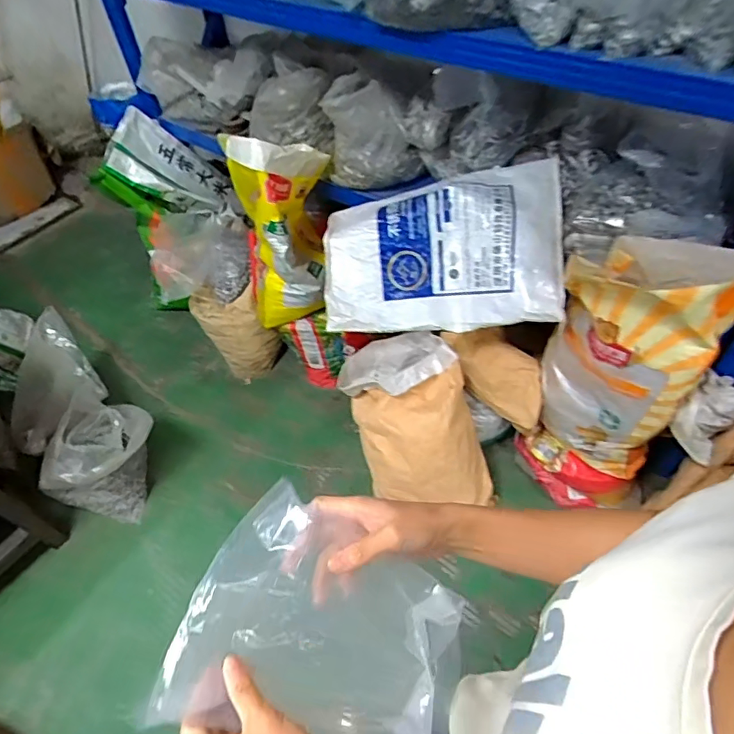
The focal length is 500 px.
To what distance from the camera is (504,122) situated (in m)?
1.235

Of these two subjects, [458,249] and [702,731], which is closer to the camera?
[702,731]

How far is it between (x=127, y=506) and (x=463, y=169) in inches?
52.44

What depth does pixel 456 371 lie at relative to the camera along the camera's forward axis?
1.204m

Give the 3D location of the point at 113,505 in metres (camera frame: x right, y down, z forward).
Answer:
(-0.727, 0.395, 1.443)

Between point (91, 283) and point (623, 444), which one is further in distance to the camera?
point (91, 283)

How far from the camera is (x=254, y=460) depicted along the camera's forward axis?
5.278 feet

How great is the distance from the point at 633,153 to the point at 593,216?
0.470 feet

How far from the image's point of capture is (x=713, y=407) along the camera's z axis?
107.6 centimetres

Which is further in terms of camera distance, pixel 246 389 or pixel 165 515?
pixel 246 389

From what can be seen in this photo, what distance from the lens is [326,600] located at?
0.414m

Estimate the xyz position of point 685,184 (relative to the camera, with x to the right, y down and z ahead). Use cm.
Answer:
(69.4, -39.8, 109.9)

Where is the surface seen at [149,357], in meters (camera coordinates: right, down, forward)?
(-0.802, -0.034, 1.858)

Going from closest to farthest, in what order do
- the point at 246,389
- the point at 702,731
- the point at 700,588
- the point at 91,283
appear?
the point at 702,731, the point at 700,588, the point at 246,389, the point at 91,283

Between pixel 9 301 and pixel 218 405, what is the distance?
1345 millimetres

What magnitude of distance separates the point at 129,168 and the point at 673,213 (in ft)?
5.214

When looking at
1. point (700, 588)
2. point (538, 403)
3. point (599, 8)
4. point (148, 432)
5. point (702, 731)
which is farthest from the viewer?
point (148, 432)

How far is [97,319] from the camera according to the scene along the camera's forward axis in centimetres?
200.4

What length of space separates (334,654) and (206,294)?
4.953 feet

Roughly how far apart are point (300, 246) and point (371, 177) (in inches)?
14.10

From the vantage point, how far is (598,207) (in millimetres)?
1141

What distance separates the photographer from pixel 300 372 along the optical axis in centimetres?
180.5

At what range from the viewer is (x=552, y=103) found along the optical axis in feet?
3.863
